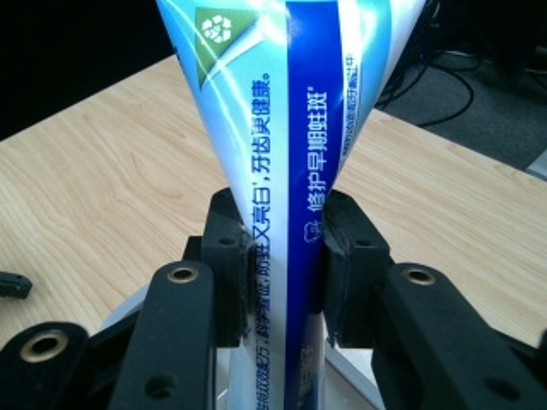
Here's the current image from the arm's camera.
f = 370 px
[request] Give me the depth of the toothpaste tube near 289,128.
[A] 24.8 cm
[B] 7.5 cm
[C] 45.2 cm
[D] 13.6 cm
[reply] B
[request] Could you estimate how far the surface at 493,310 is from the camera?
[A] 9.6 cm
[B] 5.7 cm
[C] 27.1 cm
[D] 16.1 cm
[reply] C
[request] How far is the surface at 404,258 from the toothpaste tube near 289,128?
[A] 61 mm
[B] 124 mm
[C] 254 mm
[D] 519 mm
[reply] C
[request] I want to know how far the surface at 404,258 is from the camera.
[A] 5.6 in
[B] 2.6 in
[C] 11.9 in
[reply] C
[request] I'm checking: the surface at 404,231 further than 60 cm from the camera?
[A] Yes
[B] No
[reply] B
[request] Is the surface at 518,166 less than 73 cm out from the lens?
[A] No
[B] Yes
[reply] A
